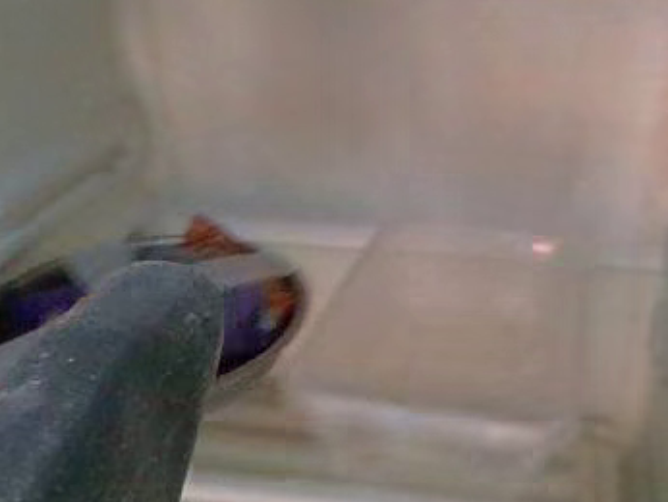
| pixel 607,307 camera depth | 50.2 centimetres. |
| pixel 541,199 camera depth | 48.3 centimetres. |
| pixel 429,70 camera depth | 46.6 centimetres. |
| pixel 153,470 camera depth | 8.0 centimetres. |
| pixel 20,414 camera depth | 6.6 centimetres. |
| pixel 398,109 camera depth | 48.2 centimetres. |
